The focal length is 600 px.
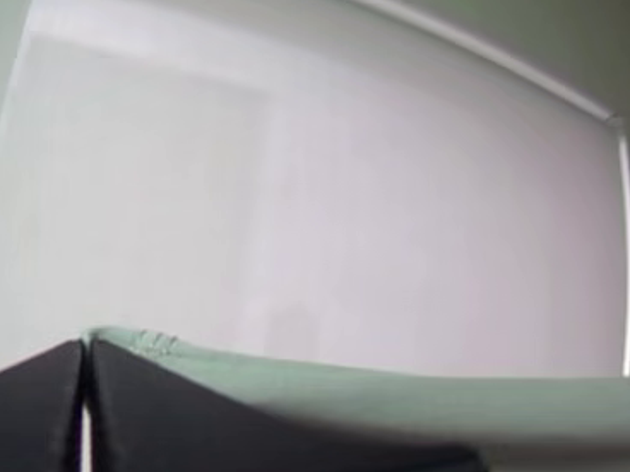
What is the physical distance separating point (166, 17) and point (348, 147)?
11.81 inches

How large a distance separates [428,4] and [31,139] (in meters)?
0.677

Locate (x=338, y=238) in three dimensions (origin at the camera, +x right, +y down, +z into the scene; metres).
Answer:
(0.031, 0.004, 0.785)

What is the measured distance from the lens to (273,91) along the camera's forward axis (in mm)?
774

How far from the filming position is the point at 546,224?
1001 millimetres

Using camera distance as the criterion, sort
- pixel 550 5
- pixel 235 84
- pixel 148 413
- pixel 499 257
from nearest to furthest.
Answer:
1. pixel 148 413
2. pixel 235 84
3. pixel 499 257
4. pixel 550 5

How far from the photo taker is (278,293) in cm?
73.1

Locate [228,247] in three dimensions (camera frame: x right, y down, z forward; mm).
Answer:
(-104, 13, 709)

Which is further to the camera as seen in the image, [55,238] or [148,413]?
[55,238]

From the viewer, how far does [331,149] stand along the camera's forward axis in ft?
2.627

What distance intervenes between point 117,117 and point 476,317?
597 mm

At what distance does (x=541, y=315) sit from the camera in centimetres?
96.4

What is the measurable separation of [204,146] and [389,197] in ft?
0.906

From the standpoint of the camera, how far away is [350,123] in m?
0.824

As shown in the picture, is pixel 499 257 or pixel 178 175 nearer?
pixel 178 175

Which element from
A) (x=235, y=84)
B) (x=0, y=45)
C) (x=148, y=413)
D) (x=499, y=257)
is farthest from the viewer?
(x=499, y=257)

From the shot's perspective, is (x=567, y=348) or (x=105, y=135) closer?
(x=105, y=135)

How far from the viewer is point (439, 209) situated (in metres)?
0.877

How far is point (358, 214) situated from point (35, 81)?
45.2cm

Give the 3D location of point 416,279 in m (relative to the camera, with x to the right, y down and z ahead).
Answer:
(0.148, 0.061, 0.837)

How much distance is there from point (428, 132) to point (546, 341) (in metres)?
0.412

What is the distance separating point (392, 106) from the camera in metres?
0.867

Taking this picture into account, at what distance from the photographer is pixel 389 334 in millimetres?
803
